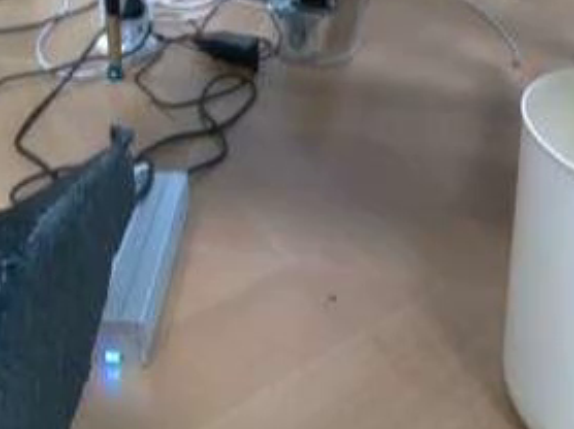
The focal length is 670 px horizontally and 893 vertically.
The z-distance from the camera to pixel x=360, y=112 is 1.20 m.
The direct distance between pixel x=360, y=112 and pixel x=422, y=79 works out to 0.19 m.
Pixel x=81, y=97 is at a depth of 1.22 m.
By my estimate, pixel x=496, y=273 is 0.88 m from the camera.
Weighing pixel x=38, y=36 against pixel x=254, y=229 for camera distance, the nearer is pixel x=254, y=229.
